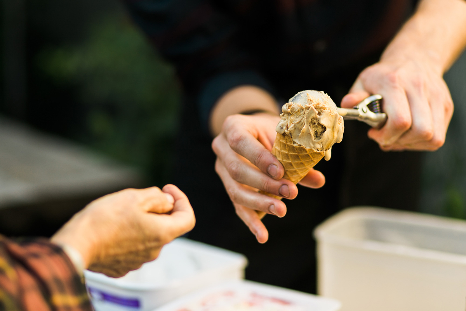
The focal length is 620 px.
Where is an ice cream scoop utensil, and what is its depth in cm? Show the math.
Location: (366, 112)
Edge pixels: (338, 111), (386, 114)
Span in pixels = sqrt((386 - 338)**2 + (114 - 111)**2) = 48 px
True span ~ 6.1 cm
Depth = focal length * true span / span in pixels = 620 * 6.1 / 48 = 78.8 cm
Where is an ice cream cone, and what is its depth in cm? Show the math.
Location: (307, 134)
Edge pixels: (278, 198), (324, 93)
Span in pixels = sqrt((324 - 278)**2 + (198 - 93)**2) = 115 px
True span ~ 13.1 cm
Depth = focal length * true span / span in pixels = 620 * 13.1 / 115 = 70.6 cm
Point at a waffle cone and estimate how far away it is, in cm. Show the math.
Location: (293, 159)
Edge pixels: (284, 133), (301, 179)
Span in pixels = sqrt((301 - 284)**2 + (179 - 133)**2) = 49 px
True span ~ 5.9 cm
Depth = focal length * true span / span in pixels = 620 * 5.9 / 49 = 74.7 cm
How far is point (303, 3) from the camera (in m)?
1.119
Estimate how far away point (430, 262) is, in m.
0.848
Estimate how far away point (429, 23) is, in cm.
89.9
